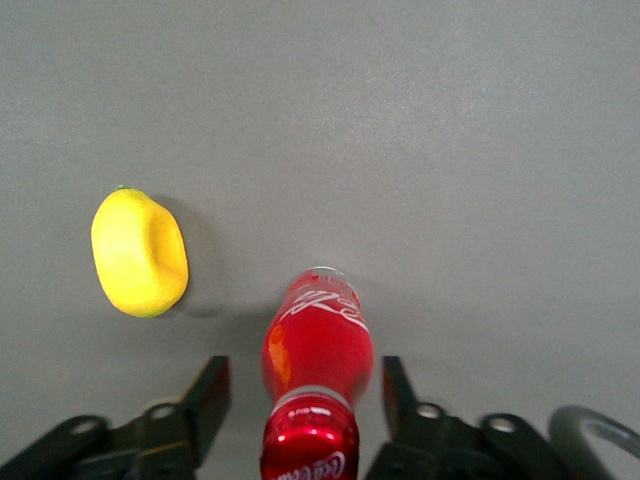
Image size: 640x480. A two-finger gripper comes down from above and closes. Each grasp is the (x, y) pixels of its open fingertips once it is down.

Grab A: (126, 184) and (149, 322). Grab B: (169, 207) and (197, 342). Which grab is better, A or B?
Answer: A

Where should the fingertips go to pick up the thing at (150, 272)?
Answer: [[109, 304], [173, 190]]

